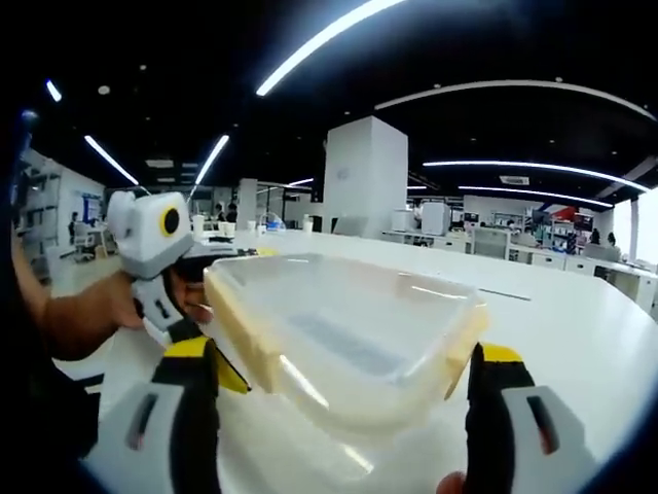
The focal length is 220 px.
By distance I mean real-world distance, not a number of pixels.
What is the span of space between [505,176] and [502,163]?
45.76 inches

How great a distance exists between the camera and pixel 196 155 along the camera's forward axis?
442.3 cm

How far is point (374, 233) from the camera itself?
311.1 cm

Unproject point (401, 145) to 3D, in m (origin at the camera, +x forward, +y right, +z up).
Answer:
(3.451, 1.089, 1.860)

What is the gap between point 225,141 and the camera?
12.863 feet

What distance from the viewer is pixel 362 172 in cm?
310.7

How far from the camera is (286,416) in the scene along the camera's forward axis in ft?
0.347

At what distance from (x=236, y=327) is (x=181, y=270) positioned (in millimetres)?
145

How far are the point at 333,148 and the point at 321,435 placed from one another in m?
3.926

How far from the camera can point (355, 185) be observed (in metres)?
3.203

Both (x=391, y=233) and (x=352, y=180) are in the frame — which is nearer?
(x=391, y=233)

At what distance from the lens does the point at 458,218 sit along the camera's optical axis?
5.224 meters

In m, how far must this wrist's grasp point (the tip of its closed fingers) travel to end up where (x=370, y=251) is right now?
0.733

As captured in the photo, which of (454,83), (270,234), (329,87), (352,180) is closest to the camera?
(270,234)

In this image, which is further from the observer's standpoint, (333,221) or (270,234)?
(333,221)

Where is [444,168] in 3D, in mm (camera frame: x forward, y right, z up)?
(4719, 2610, 2045)

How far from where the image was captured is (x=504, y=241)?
1757 mm

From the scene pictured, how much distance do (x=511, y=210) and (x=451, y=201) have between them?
5.912 feet

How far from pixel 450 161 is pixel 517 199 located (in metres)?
2.384

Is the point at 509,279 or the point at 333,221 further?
the point at 333,221

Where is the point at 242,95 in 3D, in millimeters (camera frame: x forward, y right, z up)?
(2413, -1489, 2342)

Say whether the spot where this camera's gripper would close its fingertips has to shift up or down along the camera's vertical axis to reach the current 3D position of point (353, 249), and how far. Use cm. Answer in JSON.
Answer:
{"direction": "up", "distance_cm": 5.7}

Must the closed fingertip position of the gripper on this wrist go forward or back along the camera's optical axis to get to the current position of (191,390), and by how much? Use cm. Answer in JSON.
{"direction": "back", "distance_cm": 7.3}

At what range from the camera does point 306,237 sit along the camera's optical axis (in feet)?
4.135

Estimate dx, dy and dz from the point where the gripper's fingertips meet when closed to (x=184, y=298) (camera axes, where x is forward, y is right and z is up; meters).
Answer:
(0.061, -0.182, 0.002)

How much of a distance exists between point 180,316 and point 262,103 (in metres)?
3.728

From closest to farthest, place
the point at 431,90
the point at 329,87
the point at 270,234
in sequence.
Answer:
the point at 270,234
the point at 431,90
the point at 329,87
